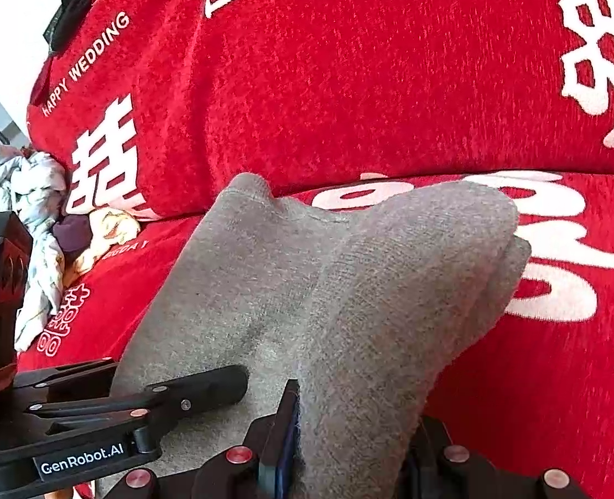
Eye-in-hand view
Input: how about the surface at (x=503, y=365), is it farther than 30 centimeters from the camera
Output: no
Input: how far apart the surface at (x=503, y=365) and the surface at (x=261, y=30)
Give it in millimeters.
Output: 430 millimeters
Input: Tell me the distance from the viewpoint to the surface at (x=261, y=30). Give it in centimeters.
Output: 35.7 centimeters
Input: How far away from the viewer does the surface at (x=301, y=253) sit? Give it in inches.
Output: 7.8 inches
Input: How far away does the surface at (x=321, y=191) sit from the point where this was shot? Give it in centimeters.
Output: 48.1 centimeters
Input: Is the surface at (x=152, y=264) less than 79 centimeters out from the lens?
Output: yes
